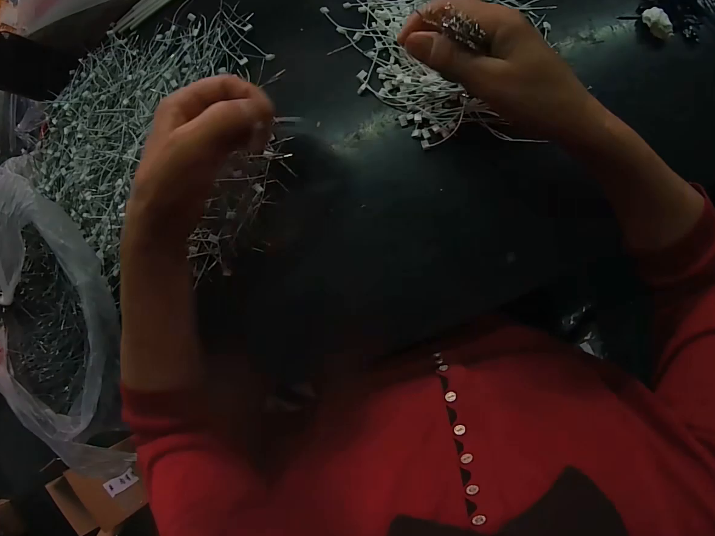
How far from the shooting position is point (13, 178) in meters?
0.269

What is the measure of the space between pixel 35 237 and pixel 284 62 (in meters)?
0.383

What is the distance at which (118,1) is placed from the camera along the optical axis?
315 millimetres

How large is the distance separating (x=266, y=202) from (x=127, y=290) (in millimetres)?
146

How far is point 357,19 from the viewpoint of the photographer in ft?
0.957

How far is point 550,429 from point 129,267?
0.317m

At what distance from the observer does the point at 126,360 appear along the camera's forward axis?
0.254 metres

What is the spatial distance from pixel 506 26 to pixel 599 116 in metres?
0.077

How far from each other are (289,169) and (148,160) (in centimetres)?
14.5

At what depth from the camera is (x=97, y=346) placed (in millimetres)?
315

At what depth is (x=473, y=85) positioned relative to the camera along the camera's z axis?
0.185 metres

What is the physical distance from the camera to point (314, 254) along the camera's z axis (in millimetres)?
343

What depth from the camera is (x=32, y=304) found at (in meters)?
0.337

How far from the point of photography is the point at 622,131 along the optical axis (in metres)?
0.177

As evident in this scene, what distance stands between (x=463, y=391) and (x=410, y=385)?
0.146 ft

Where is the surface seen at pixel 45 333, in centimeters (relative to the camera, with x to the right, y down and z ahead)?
(-39.1, 9.3, 34.2)

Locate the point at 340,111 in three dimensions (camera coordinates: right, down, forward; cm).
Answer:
(-1.4, -13.6, 30.4)

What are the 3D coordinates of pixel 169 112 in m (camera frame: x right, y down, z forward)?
(-0.118, -0.097, 0.198)
